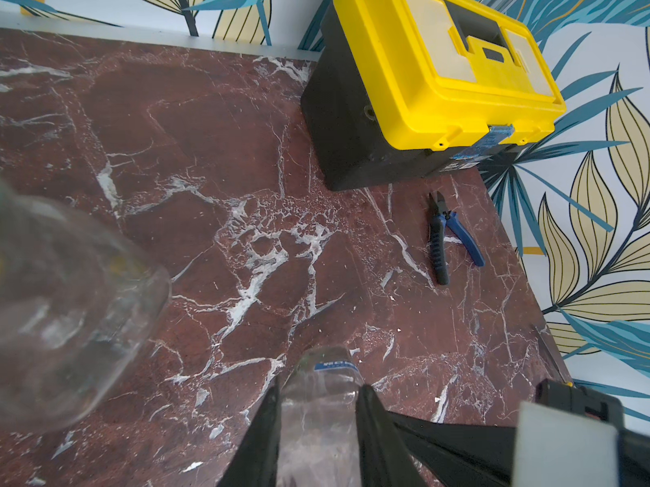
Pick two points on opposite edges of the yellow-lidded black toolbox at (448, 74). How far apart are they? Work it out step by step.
Actual span ~ 37.0 cm
Edges: (300, 103), (542, 57)
Apparent span = sqrt((542 - 300)**2 + (103 - 57)**2) = 246 px
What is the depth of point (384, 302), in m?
0.375
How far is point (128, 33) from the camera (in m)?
0.318
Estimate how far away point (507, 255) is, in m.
0.557
